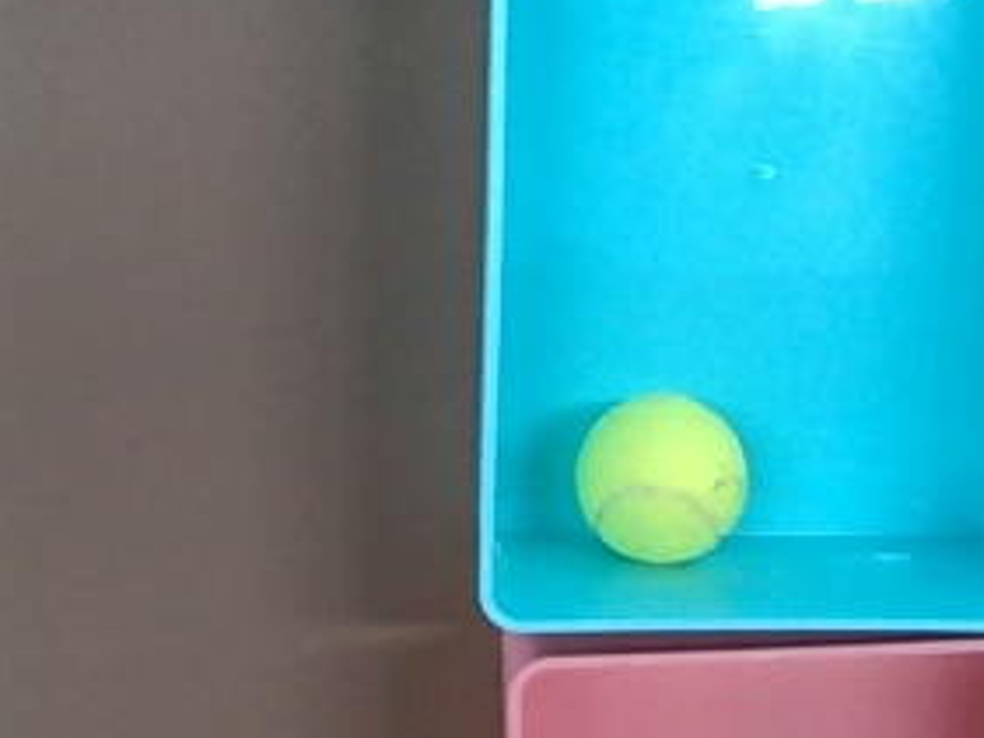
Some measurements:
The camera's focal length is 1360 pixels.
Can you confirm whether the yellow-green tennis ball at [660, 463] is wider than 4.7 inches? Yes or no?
no
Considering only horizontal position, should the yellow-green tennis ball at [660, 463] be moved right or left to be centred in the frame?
left
